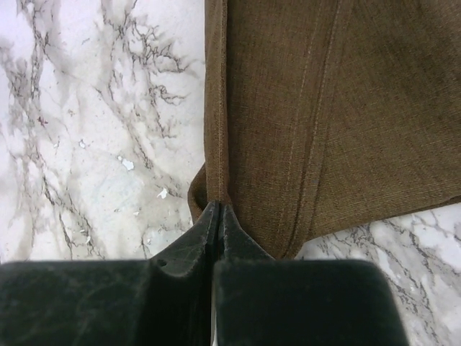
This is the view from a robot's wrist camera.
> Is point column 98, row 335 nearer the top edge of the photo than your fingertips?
No.
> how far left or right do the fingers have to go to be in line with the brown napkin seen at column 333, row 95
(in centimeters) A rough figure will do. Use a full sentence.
Laterally, the brown napkin seen at column 333, row 95 lies away from the gripper tips by 7 cm to the right.
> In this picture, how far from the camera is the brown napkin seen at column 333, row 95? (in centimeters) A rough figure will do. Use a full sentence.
The brown napkin seen at column 333, row 95 sits 18 cm from the camera.
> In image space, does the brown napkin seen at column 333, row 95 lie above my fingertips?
Yes.
